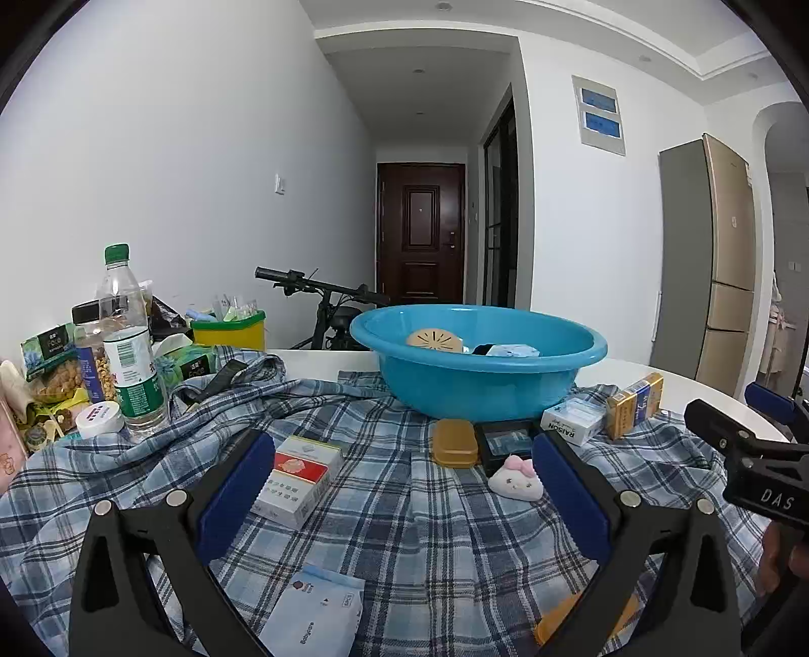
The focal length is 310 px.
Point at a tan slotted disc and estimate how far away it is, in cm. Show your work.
Position in the image: (436, 336)
Opposite edges: (410, 335), (462, 343)
Size in pixels = √((462 - 410)² + (343 - 335)²) = 53 px
Physical size ≈ 7.3 cm
Distance from the camera = focal length × physical size / size in pixels = 310 × 7.3 / 53 = 42.7 cm
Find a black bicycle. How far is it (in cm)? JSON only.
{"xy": [282, 279], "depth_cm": 87.1}
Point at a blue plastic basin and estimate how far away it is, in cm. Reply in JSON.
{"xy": [461, 386], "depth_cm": 29.3}
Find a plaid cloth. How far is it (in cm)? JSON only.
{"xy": [461, 569], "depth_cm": 15.4}
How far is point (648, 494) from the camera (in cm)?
18.8
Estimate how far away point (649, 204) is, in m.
1.31
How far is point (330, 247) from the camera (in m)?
2.14
